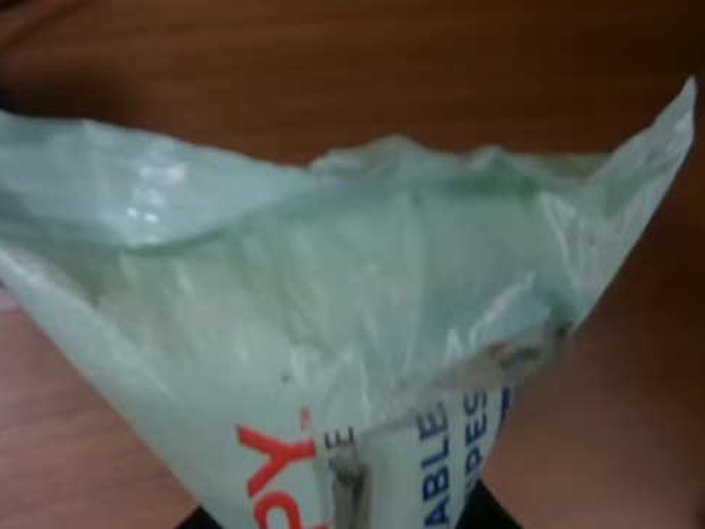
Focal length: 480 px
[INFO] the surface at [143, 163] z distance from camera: 10 in.
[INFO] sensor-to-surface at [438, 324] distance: 10 in.
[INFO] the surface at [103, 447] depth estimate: 9 in.
